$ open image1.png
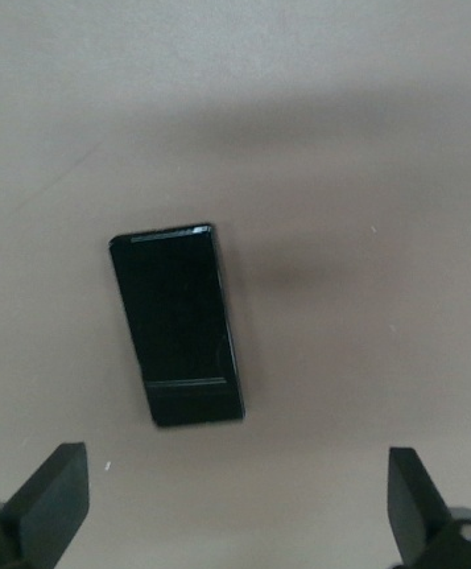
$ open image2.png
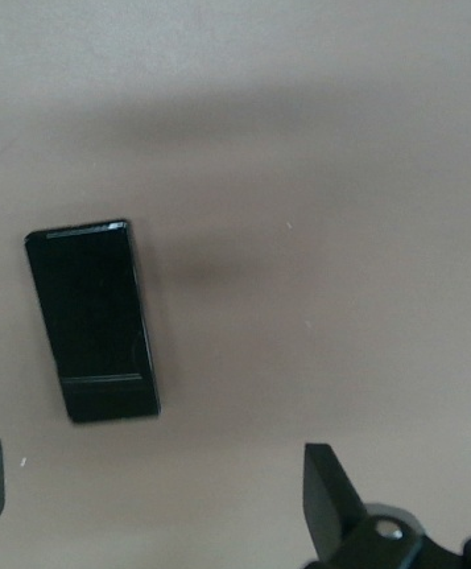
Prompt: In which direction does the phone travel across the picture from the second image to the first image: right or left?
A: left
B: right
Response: B

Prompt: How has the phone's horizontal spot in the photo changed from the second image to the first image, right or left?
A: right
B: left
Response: A

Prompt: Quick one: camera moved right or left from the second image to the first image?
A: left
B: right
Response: A

